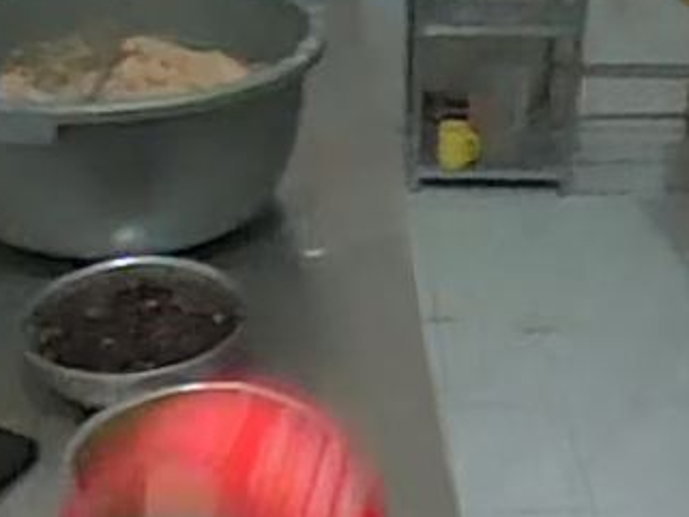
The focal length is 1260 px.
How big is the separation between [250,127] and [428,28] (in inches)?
71.14

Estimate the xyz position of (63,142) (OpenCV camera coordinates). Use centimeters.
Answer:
(-21.3, -8.8, 96.0)

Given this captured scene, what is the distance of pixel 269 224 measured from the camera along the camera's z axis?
104.5 cm

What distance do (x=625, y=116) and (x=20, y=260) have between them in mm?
2120

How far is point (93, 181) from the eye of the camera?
1017mm

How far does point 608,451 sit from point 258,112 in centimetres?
128.0

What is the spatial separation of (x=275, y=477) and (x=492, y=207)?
7.957 feet

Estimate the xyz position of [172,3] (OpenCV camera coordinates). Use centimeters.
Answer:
(-16.1, -23.9, 118.5)

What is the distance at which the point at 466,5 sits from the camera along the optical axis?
111.71 inches

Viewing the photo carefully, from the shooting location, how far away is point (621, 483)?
201.2 cm

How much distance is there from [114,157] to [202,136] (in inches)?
2.79

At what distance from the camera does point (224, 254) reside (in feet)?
3.484

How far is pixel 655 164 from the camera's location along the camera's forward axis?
2.855 meters

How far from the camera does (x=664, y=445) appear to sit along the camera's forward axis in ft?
6.933

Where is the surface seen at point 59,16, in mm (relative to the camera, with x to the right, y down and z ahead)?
(-263, -224, 1169)

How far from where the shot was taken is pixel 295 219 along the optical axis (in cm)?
105.1

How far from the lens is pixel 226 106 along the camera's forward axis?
966 millimetres
